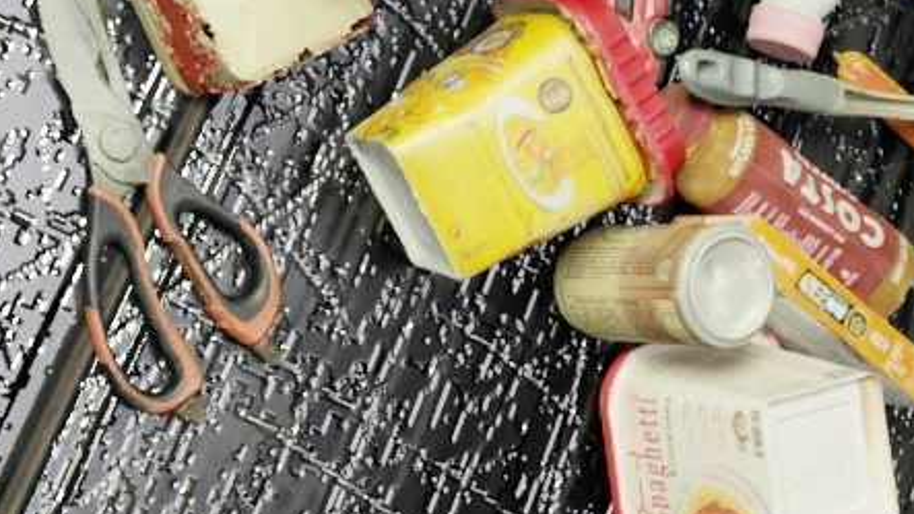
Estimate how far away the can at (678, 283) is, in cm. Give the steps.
Edge pixels: (553, 283), (775, 283)
Physical size ≈ 10.9 cm
Size in pixels = 775 − 553 = 222 px
Focal length ≈ 1890 px
Distance from the camera = focal length × physical size ÷ size in pixels = 1890 × 10.9 ÷ 222 = 92.8 cm
